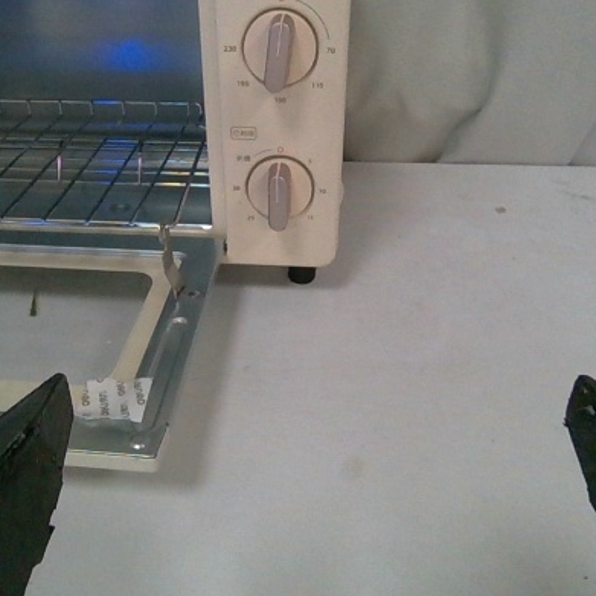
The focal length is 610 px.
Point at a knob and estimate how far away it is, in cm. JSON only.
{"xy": [279, 48], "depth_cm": 28.3}
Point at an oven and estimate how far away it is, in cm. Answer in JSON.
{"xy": [38, 121], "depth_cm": 52.3}
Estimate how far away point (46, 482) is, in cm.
8.9
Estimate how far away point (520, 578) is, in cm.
23.1
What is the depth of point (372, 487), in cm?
26.5
